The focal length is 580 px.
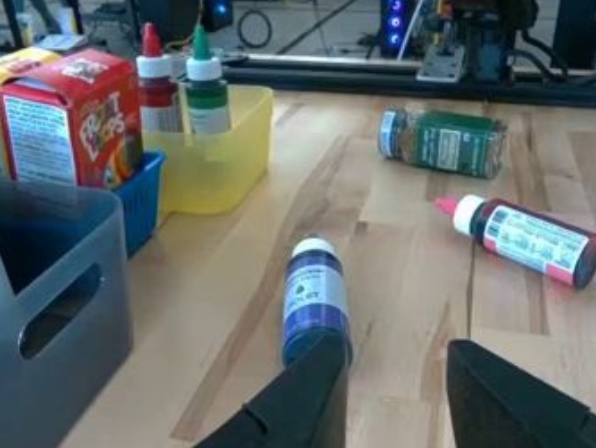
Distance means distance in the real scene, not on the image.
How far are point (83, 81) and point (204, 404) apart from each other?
8.11 inches

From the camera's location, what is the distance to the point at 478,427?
8.3 centimetres

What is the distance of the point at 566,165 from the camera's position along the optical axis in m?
0.55

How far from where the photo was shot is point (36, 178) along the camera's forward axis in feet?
1.22

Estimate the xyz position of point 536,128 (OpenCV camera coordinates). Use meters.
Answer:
(0.266, -0.107, 0.632)

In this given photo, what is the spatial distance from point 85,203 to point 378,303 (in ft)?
0.61

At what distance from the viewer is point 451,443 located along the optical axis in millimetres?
272

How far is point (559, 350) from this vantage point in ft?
1.07

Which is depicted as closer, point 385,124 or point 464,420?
point 464,420

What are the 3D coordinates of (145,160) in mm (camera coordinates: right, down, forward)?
(-109, -45, 433)

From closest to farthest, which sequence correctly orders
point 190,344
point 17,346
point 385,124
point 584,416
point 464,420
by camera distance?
point 584,416 → point 464,420 → point 17,346 → point 190,344 → point 385,124

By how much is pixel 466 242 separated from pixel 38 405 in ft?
1.00

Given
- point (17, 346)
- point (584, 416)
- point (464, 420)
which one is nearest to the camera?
point (584, 416)

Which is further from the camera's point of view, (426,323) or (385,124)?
(385,124)

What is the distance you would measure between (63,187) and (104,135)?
65mm

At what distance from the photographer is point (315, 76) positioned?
777 mm

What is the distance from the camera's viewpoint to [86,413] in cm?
30.3

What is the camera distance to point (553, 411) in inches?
2.79

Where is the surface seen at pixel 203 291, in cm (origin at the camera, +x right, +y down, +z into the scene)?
(-6.2, 4.5, 39.2)

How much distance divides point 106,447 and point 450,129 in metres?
0.39

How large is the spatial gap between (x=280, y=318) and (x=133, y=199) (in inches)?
5.25

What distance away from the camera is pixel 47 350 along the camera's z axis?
0.875 feet
